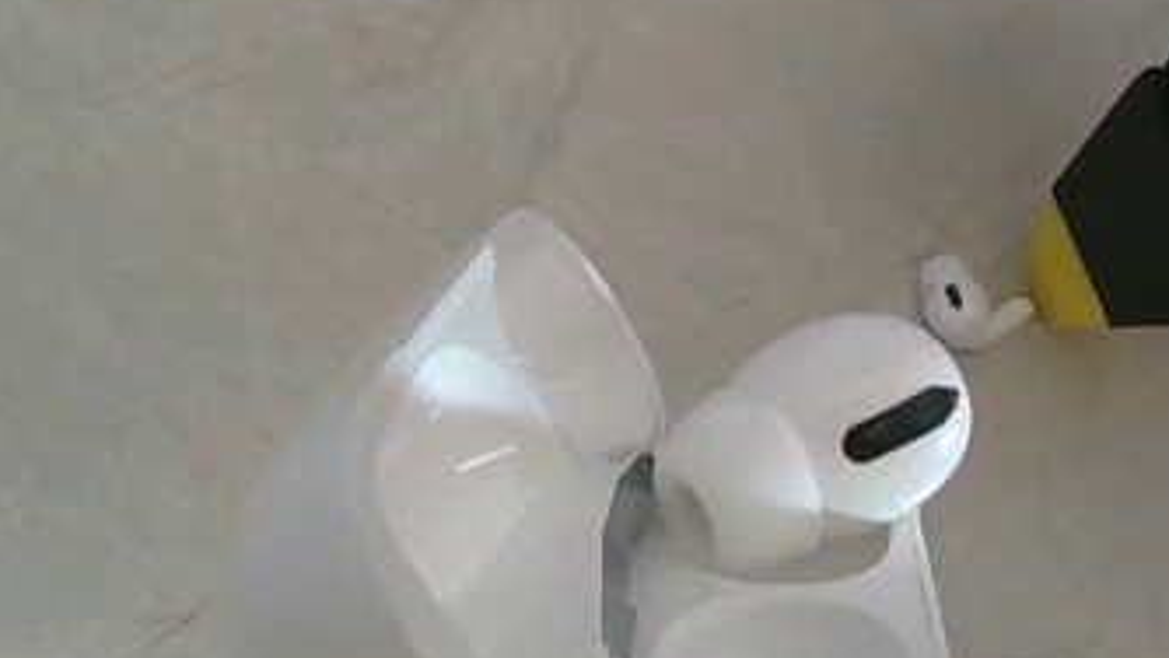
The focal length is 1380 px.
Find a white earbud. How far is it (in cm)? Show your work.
Position in the image: (834, 432)
Edge pixels: (660, 500), (959, 380)
Apparent size = sqrt((959 - 660)^2 + (500 - 380)^2) = 322 px
True size ≈ 2.2 cm
Depth = focal length * true size / apparent size = 1380 * 2.2 / 322 = 9.4 cm
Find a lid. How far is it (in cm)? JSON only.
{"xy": [421, 582], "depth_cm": 5.9}
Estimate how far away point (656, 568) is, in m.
0.087
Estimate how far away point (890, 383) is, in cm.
9.2
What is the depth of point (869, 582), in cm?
8.7
